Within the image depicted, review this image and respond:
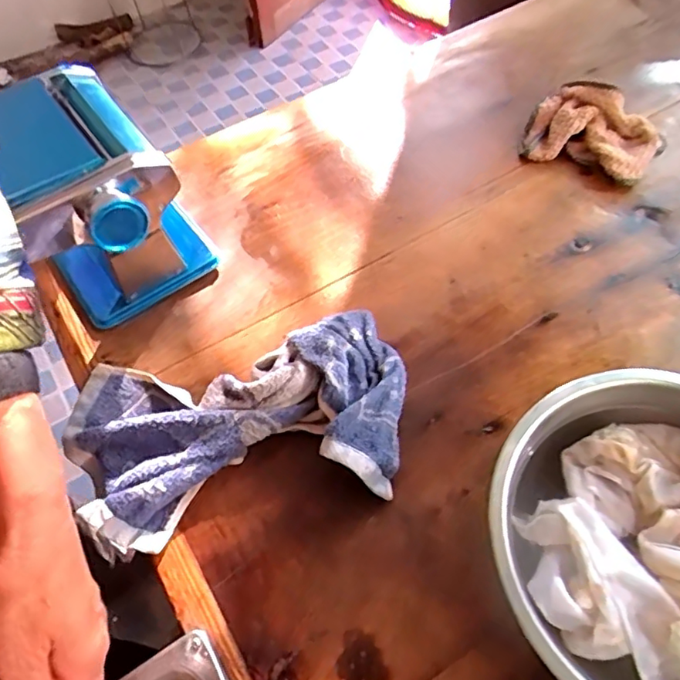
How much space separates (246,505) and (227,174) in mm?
376

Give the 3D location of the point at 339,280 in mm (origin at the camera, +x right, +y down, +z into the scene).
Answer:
(-1, -57, 549)

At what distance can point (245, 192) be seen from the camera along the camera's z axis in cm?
61.8

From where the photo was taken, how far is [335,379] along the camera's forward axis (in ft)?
1.422

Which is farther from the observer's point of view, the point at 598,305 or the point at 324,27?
the point at 324,27

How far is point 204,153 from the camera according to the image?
25.75 inches

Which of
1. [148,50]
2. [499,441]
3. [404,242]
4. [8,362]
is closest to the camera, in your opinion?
[8,362]

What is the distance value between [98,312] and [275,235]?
188 millimetres

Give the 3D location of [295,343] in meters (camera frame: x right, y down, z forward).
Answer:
(-0.037, 0.003, 0.467)

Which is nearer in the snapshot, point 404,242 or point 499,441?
point 499,441

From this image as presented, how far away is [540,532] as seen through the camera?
1.204ft

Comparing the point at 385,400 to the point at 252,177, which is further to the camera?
the point at 252,177

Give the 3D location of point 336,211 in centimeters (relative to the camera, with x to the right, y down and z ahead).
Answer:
(-0.4, -13.5, 59.5)

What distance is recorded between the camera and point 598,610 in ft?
1.077

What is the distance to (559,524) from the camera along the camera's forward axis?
1.195 ft

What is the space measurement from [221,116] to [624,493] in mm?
1741

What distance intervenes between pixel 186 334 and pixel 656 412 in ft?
1.289

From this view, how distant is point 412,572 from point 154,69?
1960mm

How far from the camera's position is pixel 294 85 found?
1.920 meters

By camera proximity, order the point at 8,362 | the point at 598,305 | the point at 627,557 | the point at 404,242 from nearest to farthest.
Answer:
1. the point at 8,362
2. the point at 627,557
3. the point at 598,305
4. the point at 404,242

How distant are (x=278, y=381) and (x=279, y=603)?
6.20 inches

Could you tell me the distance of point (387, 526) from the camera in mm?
416

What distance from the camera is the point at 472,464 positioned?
0.439 m
